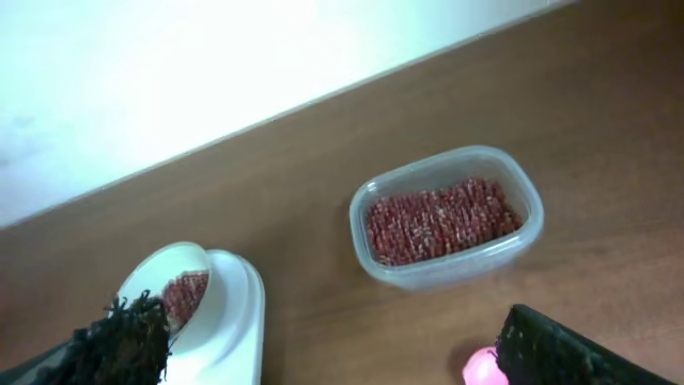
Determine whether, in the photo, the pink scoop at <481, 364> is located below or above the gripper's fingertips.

below

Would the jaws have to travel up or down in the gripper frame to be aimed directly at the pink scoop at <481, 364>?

down

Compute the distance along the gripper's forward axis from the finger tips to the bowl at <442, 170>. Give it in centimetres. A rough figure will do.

26

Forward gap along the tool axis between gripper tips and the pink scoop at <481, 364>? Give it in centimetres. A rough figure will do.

12

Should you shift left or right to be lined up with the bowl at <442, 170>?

right

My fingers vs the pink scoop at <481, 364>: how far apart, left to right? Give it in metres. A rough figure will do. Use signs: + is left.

-0.11

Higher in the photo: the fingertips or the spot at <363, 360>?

the fingertips

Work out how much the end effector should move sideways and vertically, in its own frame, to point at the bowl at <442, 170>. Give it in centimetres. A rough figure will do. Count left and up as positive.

[-10, -5]

